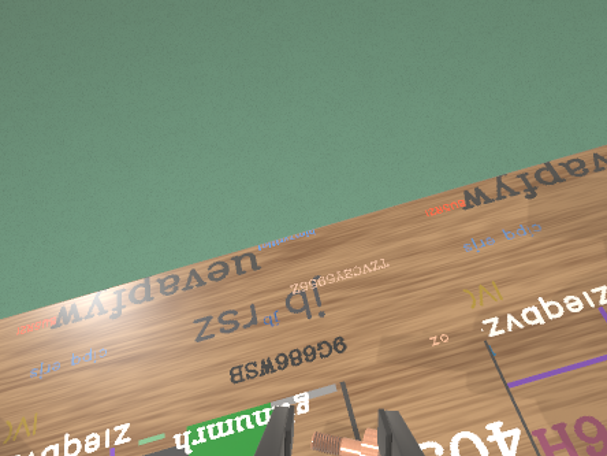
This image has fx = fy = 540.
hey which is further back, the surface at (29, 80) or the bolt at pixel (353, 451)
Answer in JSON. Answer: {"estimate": "surface at (29, 80)"}
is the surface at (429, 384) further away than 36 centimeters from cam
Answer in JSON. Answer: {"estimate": false}
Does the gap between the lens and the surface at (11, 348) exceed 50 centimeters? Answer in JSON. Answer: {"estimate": false}
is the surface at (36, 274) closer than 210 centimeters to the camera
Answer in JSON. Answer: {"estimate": true}
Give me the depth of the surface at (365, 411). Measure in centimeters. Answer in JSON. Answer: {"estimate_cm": 24.1}
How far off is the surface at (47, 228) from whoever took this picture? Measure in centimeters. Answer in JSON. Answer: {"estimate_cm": 143.6}
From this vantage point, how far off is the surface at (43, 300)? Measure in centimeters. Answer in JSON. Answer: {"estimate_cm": 129.1}
